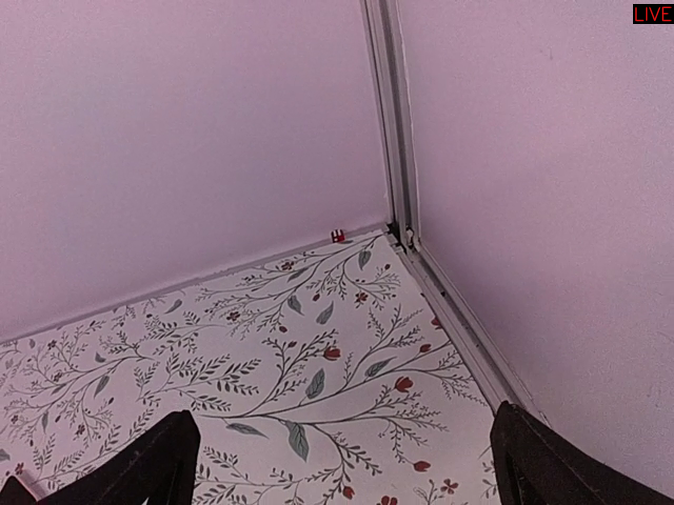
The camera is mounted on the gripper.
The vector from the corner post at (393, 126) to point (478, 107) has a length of 160 mm.
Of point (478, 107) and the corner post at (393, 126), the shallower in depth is point (478, 107).
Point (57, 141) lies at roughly 315 mm from the camera.
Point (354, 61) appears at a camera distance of 367 mm.
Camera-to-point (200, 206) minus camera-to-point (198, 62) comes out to 94 mm.
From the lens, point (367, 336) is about 333 mm away.
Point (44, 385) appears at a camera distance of 331 mm.
